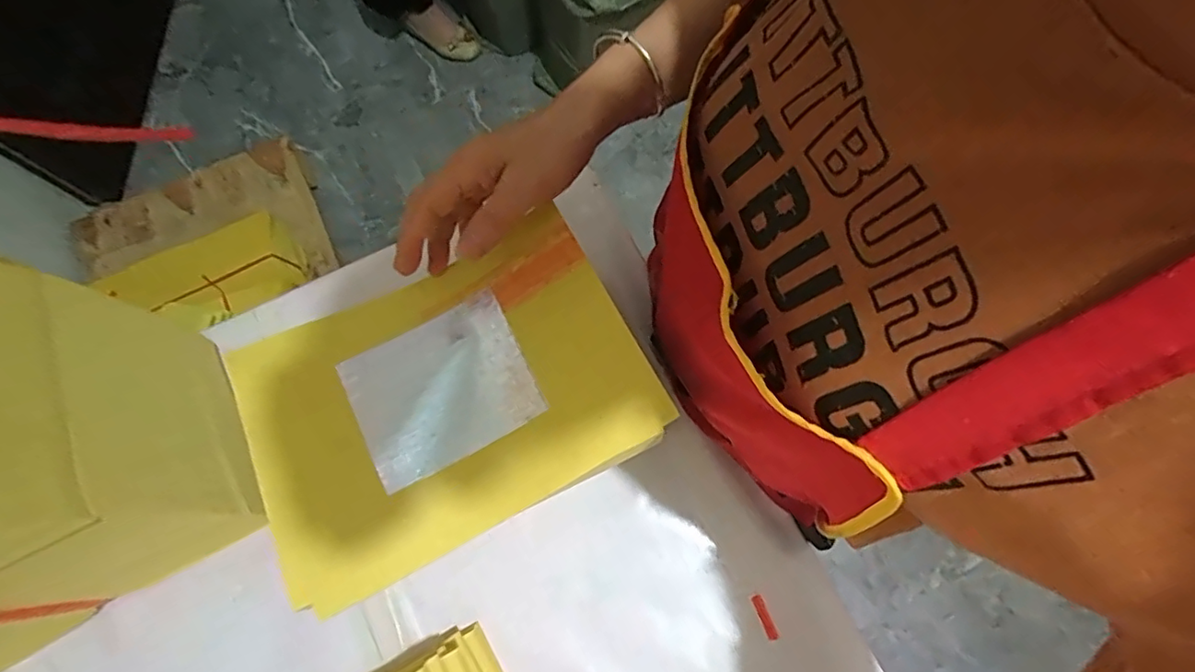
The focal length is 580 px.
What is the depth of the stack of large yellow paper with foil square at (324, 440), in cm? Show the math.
Endpoints: (261, 497), (621, 316)
Actual size: about 23.9 cm
Apparent size = sqrt((621 - 261)^2 + (497 - 316)^2) = 403 px
Depth = focal length * actual size / apparent size = 580 * 23.9 / 403 = 34.4 cm
